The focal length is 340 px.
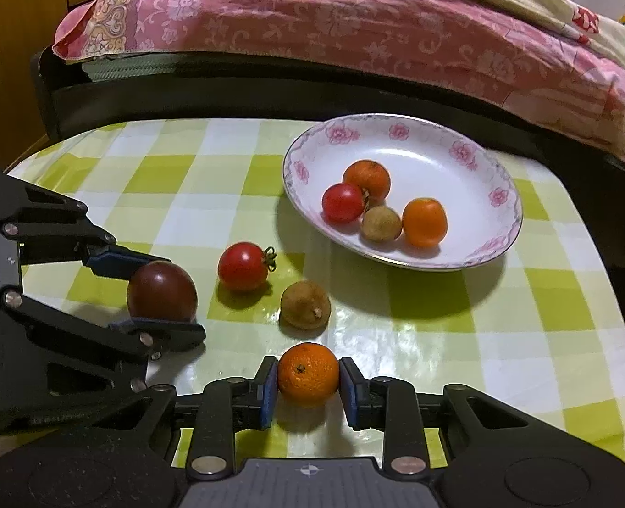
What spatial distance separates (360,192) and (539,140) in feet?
0.815

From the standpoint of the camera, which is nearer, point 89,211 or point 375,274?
point 375,274

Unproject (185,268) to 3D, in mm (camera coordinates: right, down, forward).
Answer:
(-87, 9, 222)

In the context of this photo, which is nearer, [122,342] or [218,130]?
[122,342]

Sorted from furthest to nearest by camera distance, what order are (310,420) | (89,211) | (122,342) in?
(89,211) > (310,420) > (122,342)

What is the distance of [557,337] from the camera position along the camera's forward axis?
188mm

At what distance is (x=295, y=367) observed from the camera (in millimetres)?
133

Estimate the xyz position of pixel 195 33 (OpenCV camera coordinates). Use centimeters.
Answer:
(-12.4, -24.0, 29.5)

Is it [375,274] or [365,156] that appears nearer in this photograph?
[375,274]

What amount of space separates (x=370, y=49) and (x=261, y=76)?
0.115 meters

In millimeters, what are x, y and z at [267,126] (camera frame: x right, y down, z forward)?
(-45, -131, 329)

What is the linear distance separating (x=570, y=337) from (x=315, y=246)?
0.656 feet

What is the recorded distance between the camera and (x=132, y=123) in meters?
0.347

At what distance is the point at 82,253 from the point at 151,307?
0.048 meters

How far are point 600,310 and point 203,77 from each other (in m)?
0.438

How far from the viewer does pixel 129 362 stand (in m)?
0.118

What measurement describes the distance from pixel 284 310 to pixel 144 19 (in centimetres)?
36.8

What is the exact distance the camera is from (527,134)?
0.996ft

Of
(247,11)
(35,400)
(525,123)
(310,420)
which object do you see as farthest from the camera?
(525,123)

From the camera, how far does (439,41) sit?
27.1 cm

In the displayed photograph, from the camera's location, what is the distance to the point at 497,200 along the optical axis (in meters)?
0.245

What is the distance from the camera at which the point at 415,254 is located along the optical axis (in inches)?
8.82

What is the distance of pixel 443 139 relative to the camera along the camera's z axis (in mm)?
291
